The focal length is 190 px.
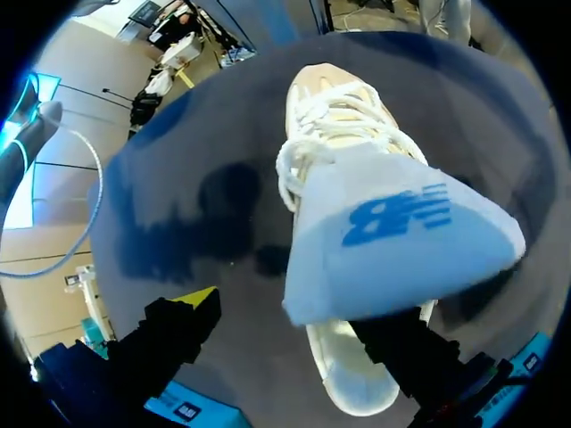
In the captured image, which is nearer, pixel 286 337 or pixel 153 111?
pixel 286 337

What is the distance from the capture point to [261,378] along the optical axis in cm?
21.4

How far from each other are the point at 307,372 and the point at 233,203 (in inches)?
9.66

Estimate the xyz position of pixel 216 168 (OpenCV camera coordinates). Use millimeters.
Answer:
(-86, -65, 225)

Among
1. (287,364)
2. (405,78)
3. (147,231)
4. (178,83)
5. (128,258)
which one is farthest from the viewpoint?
(178,83)

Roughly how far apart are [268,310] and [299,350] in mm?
69

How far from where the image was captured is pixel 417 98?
146 mm

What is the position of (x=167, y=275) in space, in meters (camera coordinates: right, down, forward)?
(-0.195, 0.095, 0.263)

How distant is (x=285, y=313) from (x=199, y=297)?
0.142m

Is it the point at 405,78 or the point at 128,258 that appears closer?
the point at 405,78

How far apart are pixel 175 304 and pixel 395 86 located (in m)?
0.283

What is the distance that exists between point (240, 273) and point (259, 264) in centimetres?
2.9

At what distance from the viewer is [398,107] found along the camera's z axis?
15.6 cm

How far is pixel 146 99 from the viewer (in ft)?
4.192

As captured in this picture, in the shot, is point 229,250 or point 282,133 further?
point 229,250

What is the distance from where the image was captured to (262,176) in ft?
0.674

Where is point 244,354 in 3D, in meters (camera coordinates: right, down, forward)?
(-0.059, 0.200, 0.221)

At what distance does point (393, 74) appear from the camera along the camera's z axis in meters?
0.153

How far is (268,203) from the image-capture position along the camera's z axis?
0.204 meters

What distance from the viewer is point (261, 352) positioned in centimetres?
21.1

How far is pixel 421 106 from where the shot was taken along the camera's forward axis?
5.74 inches

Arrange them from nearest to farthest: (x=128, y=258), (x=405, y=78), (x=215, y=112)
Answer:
1. (x=405, y=78)
2. (x=215, y=112)
3. (x=128, y=258)

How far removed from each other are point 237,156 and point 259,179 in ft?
0.141
